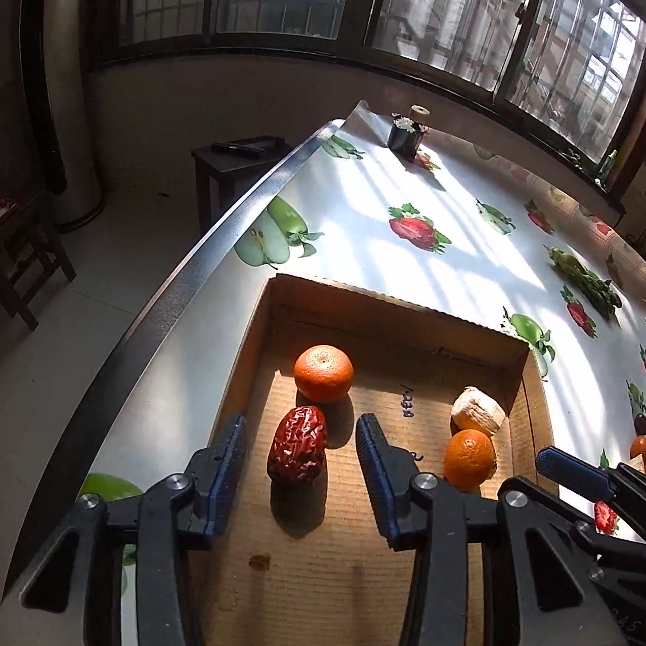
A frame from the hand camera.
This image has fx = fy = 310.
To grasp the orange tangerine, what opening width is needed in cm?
3.3
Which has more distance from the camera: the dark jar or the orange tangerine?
dark jar
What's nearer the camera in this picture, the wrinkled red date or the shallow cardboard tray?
wrinkled red date
